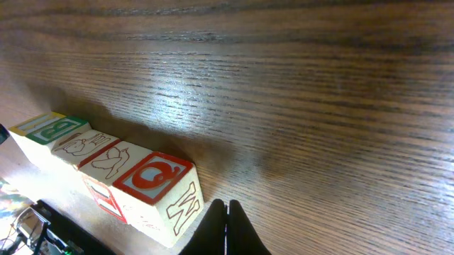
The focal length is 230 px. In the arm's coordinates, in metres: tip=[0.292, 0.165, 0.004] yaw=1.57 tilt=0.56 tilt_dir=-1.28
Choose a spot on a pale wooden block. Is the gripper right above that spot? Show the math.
Pale wooden block: at (164, 207)
Where the gripper would land: (241, 187)
Offset right in the image ≈ -0.024 m
Offset up in the image ≈ -0.002 m
Image right, in the arm's axes = (cos(yaw), sin(yaw)) = (cos(1.57), sin(1.57)) = (0.001, 1.000)
Image up, in the arm's axes = (-sin(yaw), cos(yaw)) = (-1.000, 0.001)
Move = offset right × image right + offset up × image up = -0.024 × (0.001, 1.000) + (-0.002) × (-1.000, 0.001) = (0.002, -0.024) m
Goal = tip + move = (0.292, 0.165) + (0.002, -0.024) = (0.294, 0.141) m
Distance to move = √(0.002² + (-0.024)²) = 0.024 m
Lined up (within 0.02 m)? 0.024 ≥ 0.02, so no
